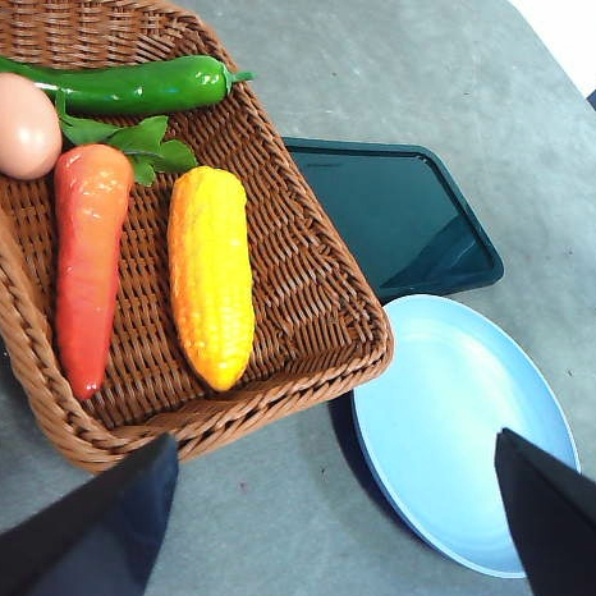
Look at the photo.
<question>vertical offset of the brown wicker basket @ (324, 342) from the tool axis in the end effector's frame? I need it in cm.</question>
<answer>down by 7.4</answer>
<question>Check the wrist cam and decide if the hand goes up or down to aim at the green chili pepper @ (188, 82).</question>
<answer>up</answer>
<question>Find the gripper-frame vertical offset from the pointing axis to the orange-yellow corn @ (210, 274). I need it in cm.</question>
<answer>down by 2.1</answer>
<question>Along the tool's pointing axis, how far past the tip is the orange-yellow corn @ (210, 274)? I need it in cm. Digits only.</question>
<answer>19.1</answer>
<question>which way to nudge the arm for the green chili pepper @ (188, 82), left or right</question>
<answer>left</answer>
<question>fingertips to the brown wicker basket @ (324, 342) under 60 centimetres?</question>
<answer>Yes.</answer>
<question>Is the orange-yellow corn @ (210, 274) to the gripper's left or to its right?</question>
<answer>left</answer>
